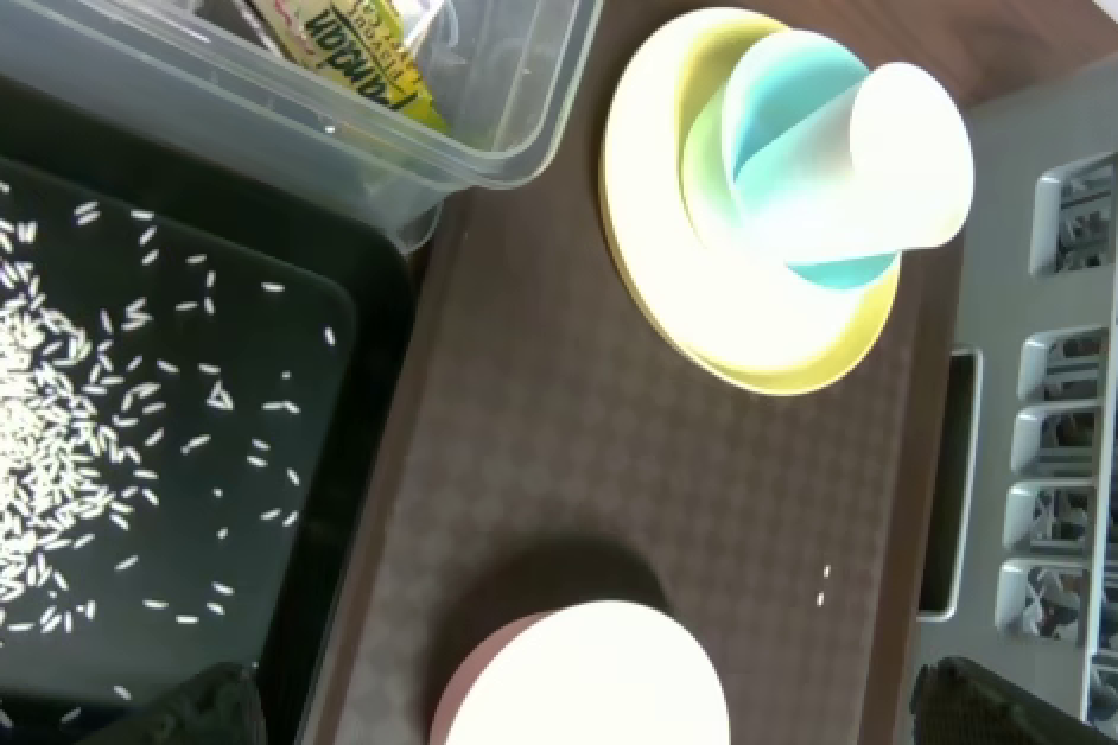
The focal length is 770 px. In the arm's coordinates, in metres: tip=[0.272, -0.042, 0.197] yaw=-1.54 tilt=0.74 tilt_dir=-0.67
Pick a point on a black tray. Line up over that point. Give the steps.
Black tray: pixel (305, 309)
Where the gripper would land: (286, 567)
Error right in the image ≈ 0.003 m
Error up in the image ≈ 0.092 m
Image right, in the arm's axes = (cos(yaw), sin(yaw)) = (cos(-1.54), sin(-1.54)) = (0.031, -1.000)
Image up, in the arm's axes = (-sin(yaw), cos(yaw)) = (1.000, 0.031)
Move = error right × image right + error up × image up = 0.003 × (0.031, -1.000) + 0.092 × (1.000, 0.031) = (0.092, 0.000) m
Goal = tip + move = (0.272, -0.042) + (0.092, 0.000) = (0.364, -0.042) m
Distance to move = √(0.092² + 0.000²) = 0.092 m
Lined up before the move (within 0.02 m)? 0.092 ≥ 0.02, so no
